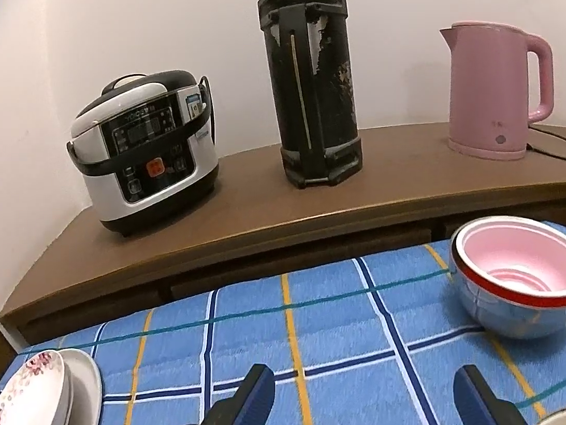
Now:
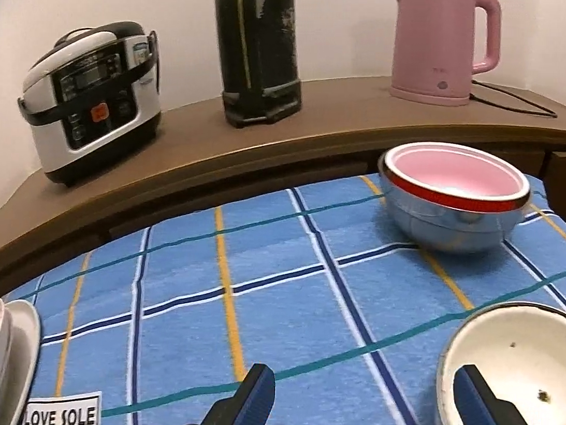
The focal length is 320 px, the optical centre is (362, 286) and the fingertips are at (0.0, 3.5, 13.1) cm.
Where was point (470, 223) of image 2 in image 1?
[536, 314]
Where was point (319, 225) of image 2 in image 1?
[388, 305]
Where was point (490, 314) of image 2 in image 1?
[554, 417]
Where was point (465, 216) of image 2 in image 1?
[532, 310]
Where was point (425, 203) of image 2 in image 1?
[493, 297]
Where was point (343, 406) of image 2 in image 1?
out of view
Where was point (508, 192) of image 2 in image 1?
out of view
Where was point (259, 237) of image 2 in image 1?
[328, 315]
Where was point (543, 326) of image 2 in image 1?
out of view
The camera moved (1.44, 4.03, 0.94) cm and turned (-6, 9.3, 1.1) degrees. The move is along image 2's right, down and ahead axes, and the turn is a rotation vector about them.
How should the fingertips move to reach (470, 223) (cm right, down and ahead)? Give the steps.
In image 1: (536, 314)
Lens distortion: too large to triangulate
Depth by eye ≈ 20.2 cm
Right of the camera ≈ 7.2 cm
Down from the camera ≈ -4.2 cm
From the fingertips = (right, down, depth) - fingertips = (7.2, -4.2, 20.2) - (0.0, 3.5, 13.1) = (7.2, -7.7, 7.1) cm
Is that point where the fingertips would close? no
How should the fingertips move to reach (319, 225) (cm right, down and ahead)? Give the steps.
In image 1: (388, 305)
Lens distortion: small
Corrected for the turn = (388, 305) rotated by (6, -9.3, -1.1) degrees = (336, 271)
Parallax in y = 271 - 225 = 46 px
Pixels from centre = 271 - 286 = -15 px
Depth = (focal length × move down - pixels from centre × move ahead) / parallax = (320 × 4.03 - (-15) × 0.94) / 46 = (1289.6 - (-14.1)) / 46 = 1303.7 / 46 = 28.3 cm
Right of the camera = (x - centre x) × depth / focal length = (319 - 362) × 28.3 / 320 = -3.8 cm
Down from the camera = (y - centre y) × depth / focal length = (225 - 286) × 28.3 / 320 = -5.4 cm
From the fingertips = (right, down, depth) - fingertips = (-3.8, -5.4, 28.3) - (0.0, 3.5, 13.1) = (-3.8, -8.9, 15.2) cm
Is that point where the fingertips would close? no
